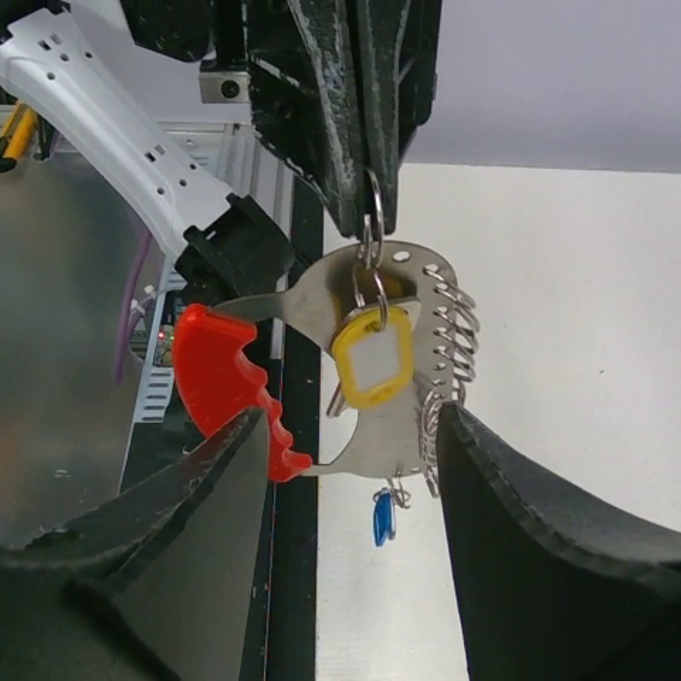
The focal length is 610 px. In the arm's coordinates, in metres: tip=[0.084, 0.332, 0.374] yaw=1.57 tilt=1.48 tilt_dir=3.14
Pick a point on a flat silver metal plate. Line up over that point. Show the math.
Flat silver metal plate: pixel (400, 427)
Spot straight below the gripper: (333, 648)
Offset right in the image ≈ 0.014 m
Offset up in the image ≈ 0.009 m
Image right, in the arm's axes = (cos(yaw), sin(yaw)) = (cos(1.57), sin(1.57)) = (0.001, 1.000)
Image up, in the arm's axes = (-sin(yaw), cos(yaw)) = (-1.000, 0.001)
Move = offset right × image right + offset up × image up = 0.014 × (0.001, 1.000) + 0.009 × (-1.000, 0.001) = (-0.009, 0.014) m
Target = tip + move = (0.084, 0.332) + (-0.009, 0.014) = (0.075, 0.346) m
Length of the move = √((-0.009)² + 0.014²) = 0.017 m
Lined up already (within 0.02 m)? 0.017 < 0.02, so yes
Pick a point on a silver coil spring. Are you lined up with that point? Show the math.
Silver coil spring: pixel (453, 341)
Spot straight below the gripper: (333, 648)
Offset right in the image ≈ 0.026 m
Offset up in the image ≈ 0.023 m
Image right, in the arm's axes = (cos(yaw), sin(yaw)) = (cos(1.57), sin(1.57)) = (0.001, 1.000)
Image up, in the arm's axes = (-sin(yaw), cos(yaw)) = (-1.000, 0.001)
Move = offset right × image right + offset up × image up = 0.026 × (0.001, 1.000) + 0.023 × (-1.000, 0.001) = (-0.023, 0.026) m
Target = tip + move = (0.084, 0.332) + (-0.023, 0.026) = (0.061, 0.358) m
Length of the move = √((-0.023)² + 0.026²) = 0.035 m
Lined up (within 0.02 m)? 0.035 ≥ 0.02, so no
